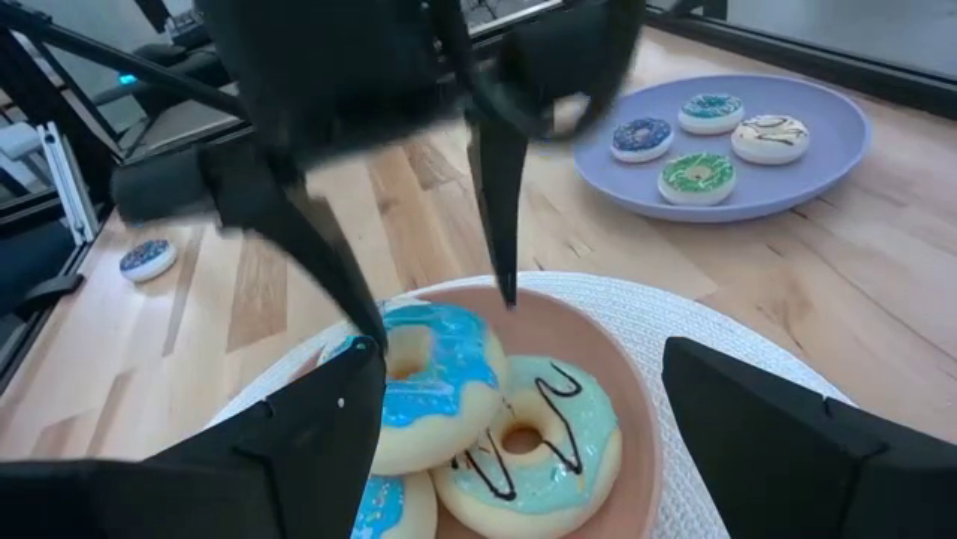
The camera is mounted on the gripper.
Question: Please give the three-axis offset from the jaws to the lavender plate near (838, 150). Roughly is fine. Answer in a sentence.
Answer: The arm brings its fingertips to the lavender plate near (838, 150) by translating the gripper 238 mm to the right, 17 mm up and 245 mm forward.

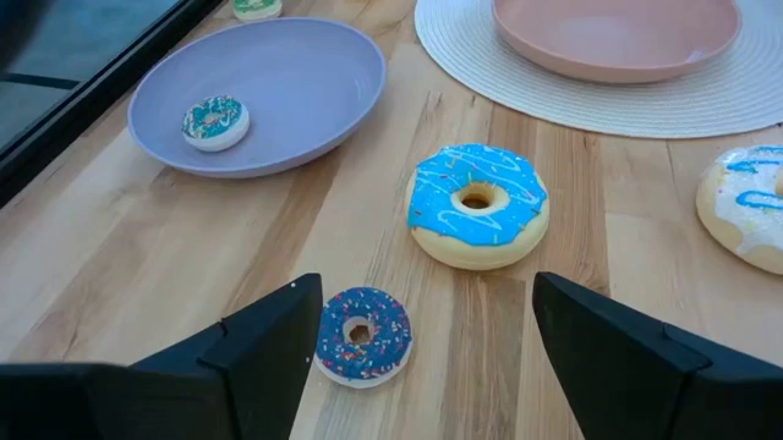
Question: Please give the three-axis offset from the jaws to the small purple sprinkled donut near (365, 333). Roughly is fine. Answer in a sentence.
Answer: The arm brings its fingertips to the small purple sprinkled donut near (365, 333) by translating the gripper 25 mm to the left, 60 mm down and 67 mm forward.

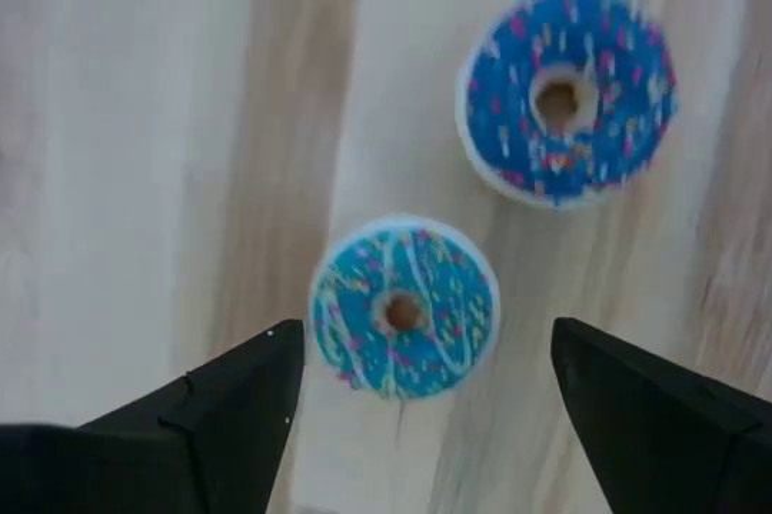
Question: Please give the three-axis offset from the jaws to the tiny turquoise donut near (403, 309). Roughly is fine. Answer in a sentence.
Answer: The arm brings its fingertips to the tiny turquoise donut near (403, 309) by translating the gripper 7 mm to the left, 11 mm up and 5 mm back.

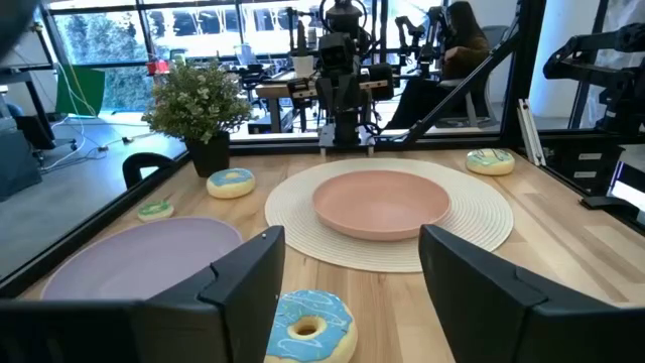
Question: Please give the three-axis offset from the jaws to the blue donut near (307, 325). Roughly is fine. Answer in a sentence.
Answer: The arm brings its fingertips to the blue donut near (307, 325) by translating the gripper 24 mm to the left, 141 mm down and 113 mm forward.

